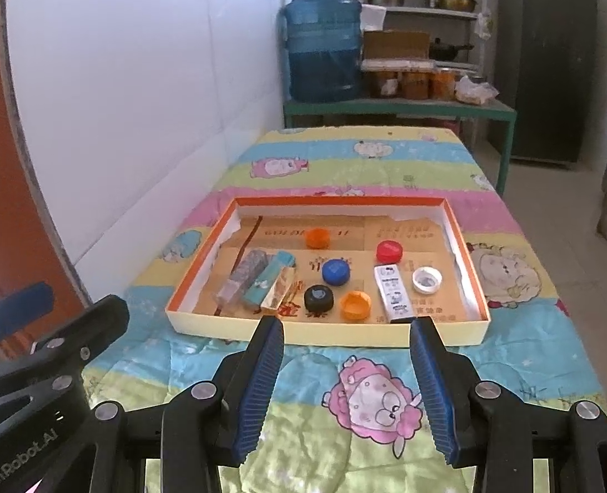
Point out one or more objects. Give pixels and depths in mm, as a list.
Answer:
- tray (466, 263): 334 mm
- quilt (355, 466): 205 mm

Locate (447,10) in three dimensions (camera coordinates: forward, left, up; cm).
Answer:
(158.4, -82.7, 144.7)

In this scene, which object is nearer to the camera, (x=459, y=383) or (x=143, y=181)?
(x=459, y=383)

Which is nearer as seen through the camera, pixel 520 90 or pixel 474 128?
pixel 520 90

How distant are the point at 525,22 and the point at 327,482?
2.20 metres

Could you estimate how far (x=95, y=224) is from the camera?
336 millimetres

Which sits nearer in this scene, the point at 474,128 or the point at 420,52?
the point at 420,52

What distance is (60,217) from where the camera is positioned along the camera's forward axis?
0.28 m

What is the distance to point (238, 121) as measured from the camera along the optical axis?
732mm

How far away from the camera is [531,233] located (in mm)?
1242

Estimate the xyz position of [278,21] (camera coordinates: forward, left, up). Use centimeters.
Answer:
(93.8, 10.5, 72.4)

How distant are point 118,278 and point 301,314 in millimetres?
232

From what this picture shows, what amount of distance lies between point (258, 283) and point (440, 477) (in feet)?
0.82

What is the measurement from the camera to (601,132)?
149.9cm

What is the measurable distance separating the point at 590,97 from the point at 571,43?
1.493 ft

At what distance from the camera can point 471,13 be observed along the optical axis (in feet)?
5.00

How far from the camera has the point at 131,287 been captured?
0.39 m

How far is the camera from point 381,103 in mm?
1039
